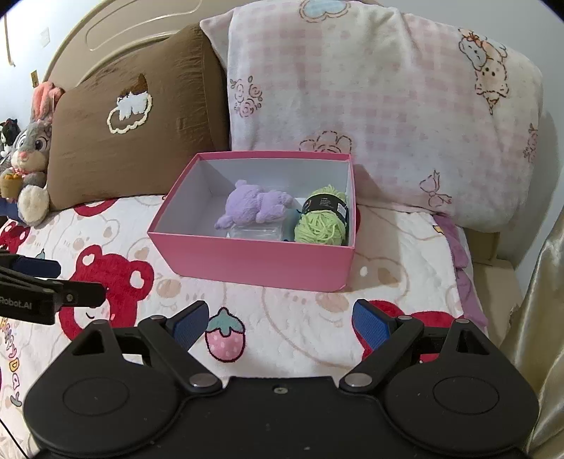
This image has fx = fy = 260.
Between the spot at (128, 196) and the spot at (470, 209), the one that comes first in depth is the spot at (470, 209).
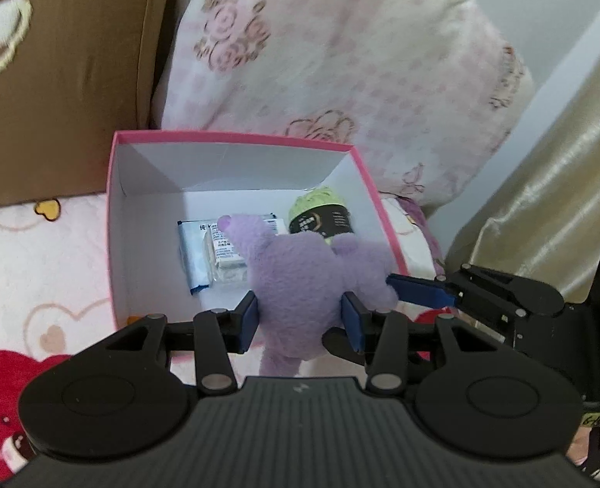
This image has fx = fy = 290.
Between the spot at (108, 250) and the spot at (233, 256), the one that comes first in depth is the spot at (108, 250).
